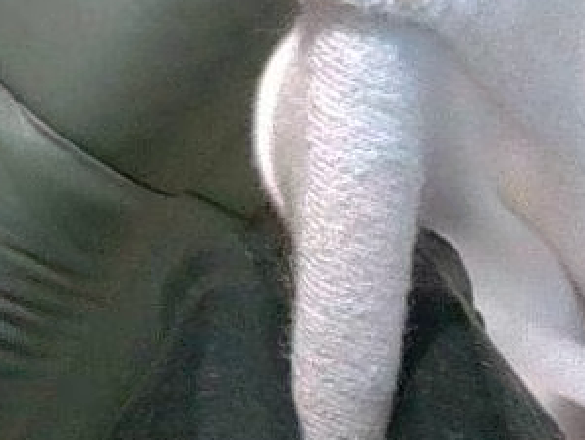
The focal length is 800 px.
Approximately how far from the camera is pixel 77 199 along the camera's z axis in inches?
22.60

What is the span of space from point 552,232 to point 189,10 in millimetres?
470

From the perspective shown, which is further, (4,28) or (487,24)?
(4,28)

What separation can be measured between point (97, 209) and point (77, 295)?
0.259ft

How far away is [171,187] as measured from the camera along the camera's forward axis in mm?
641

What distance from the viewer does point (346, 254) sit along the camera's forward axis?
6.1 centimetres

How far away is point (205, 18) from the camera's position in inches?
22.25

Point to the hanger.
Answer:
(352, 395)

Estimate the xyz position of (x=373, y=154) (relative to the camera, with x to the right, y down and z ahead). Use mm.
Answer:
(6, -5, 60)

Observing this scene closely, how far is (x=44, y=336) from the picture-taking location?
62.0 cm

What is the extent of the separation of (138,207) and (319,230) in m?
0.57

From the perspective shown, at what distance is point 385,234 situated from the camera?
61mm

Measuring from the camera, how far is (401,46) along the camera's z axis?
0.199ft

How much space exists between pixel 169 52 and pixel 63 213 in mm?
140

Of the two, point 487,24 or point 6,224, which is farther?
point 6,224

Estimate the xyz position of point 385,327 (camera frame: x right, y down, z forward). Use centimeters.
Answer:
(0.7, 0.8, 6.2)

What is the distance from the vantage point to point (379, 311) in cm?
6.2
